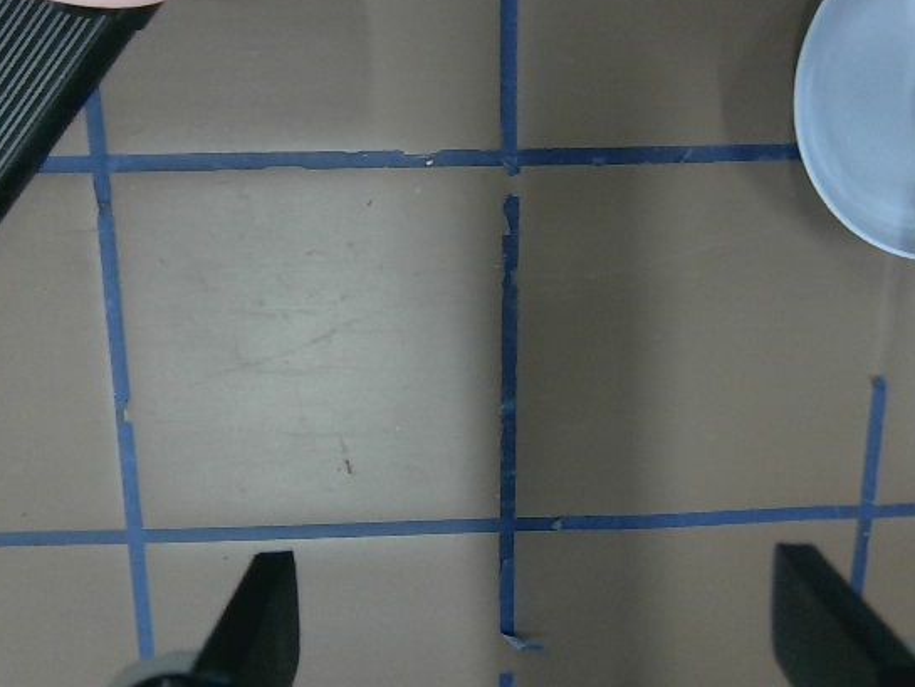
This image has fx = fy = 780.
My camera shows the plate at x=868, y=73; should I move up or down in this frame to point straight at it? Move the hand up.
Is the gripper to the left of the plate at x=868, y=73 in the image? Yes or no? yes
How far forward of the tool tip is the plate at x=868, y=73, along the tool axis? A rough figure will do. About 0.33 m, forward only.
